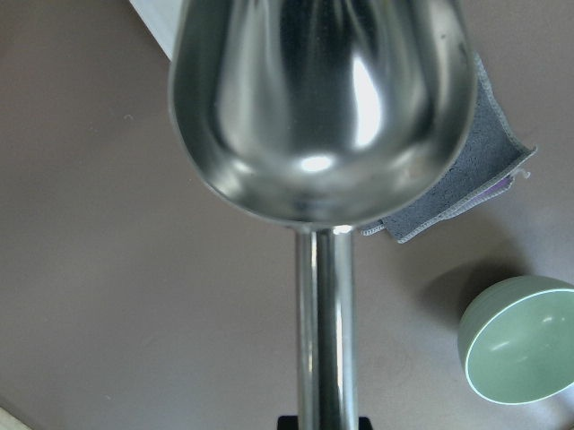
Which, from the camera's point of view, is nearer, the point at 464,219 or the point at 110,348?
the point at 464,219

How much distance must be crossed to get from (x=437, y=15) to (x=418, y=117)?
3.6 cm

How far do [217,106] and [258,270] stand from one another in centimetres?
26.1

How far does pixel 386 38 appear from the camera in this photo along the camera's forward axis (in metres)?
0.122

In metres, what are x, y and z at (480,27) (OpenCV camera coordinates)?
(0.140, -0.136, 0.301)

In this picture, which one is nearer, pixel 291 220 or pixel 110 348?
pixel 291 220

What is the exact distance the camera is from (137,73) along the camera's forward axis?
0.294 metres

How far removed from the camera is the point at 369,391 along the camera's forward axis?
1.474ft

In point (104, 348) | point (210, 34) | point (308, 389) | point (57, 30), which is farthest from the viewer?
point (104, 348)

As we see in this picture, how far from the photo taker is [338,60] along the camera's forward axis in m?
0.118

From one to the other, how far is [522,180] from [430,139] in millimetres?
277

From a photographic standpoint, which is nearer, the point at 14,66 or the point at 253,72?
the point at 253,72

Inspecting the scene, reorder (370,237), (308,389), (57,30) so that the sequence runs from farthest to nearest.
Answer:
(370,237), (57,30), (308,389)

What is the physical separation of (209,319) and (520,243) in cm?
29.8

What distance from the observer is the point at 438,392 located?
18.10 inches

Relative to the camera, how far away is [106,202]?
0.332 m

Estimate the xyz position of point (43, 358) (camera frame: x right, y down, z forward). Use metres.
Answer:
(-0.231, 0.138, 0.391)

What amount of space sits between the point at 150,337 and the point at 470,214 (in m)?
0.315

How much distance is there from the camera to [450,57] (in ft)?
0.445

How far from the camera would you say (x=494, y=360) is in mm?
419

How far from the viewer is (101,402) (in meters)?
0.421

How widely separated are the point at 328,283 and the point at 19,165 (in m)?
0.304

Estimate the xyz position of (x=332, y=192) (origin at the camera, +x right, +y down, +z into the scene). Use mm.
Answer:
(13, -6, 121)
